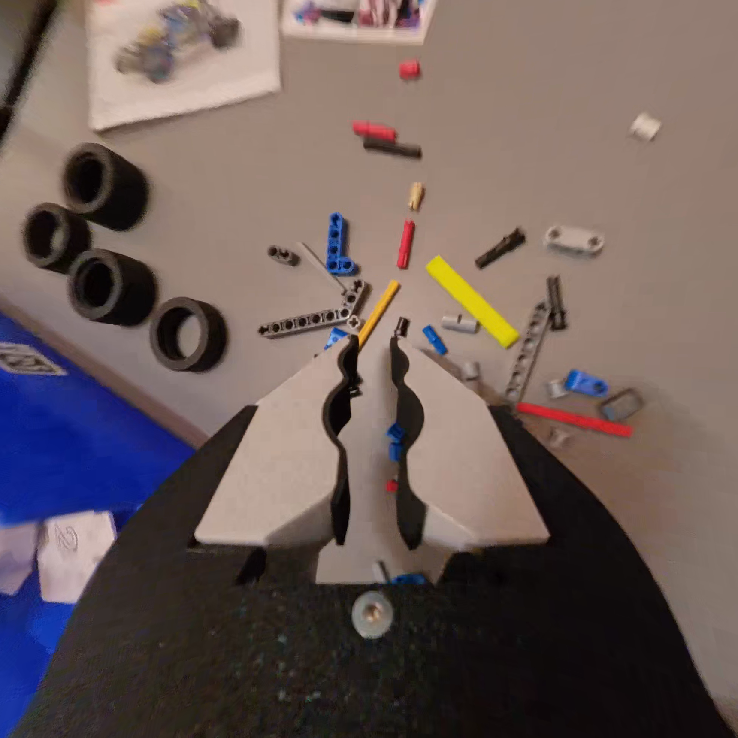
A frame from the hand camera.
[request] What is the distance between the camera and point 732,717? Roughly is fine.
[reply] 5in
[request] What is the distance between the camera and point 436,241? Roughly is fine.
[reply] 7in
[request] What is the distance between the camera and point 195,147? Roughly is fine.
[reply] 9in
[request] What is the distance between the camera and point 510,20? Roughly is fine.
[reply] 7in
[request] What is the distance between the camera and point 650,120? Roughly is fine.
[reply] 6in
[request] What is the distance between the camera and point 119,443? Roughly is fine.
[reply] 7in
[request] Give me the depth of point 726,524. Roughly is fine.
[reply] 5in
